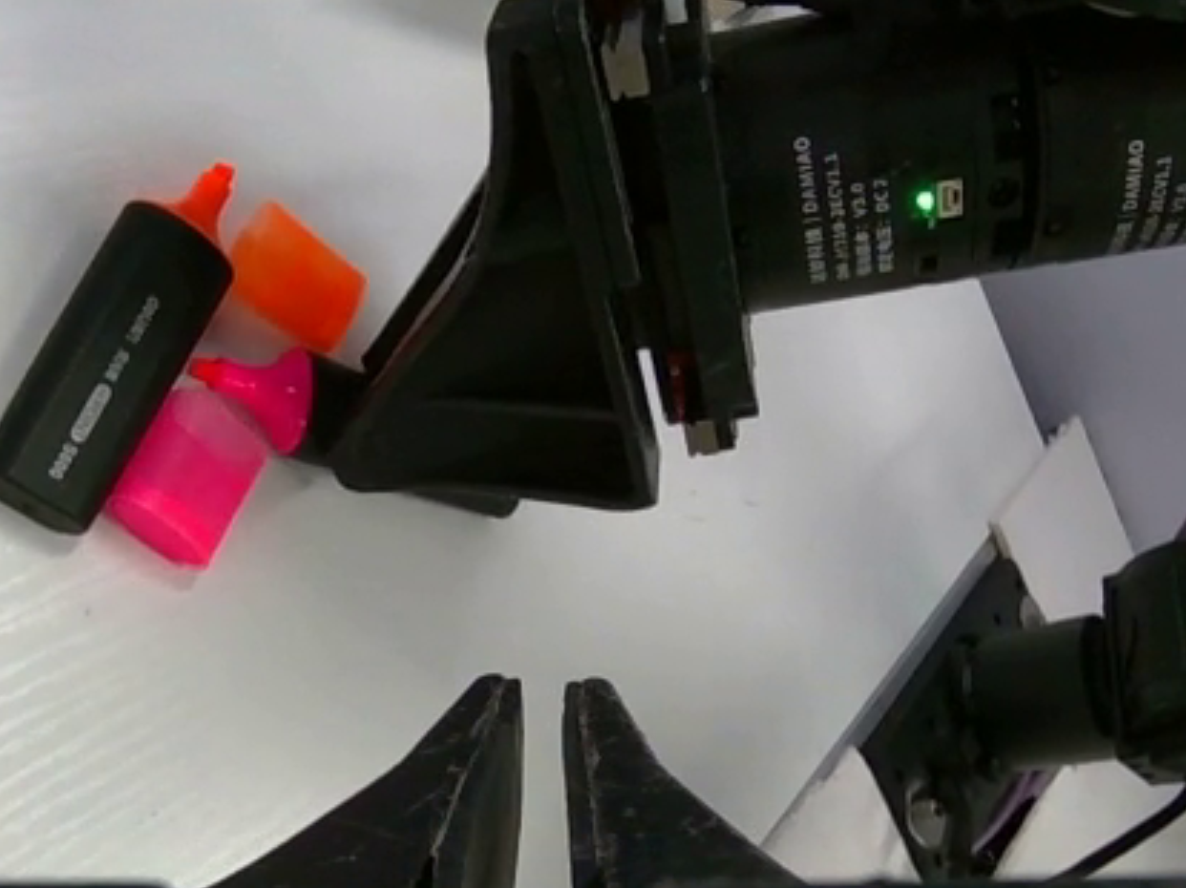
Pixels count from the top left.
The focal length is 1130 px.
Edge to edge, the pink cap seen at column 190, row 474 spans 1 inch.
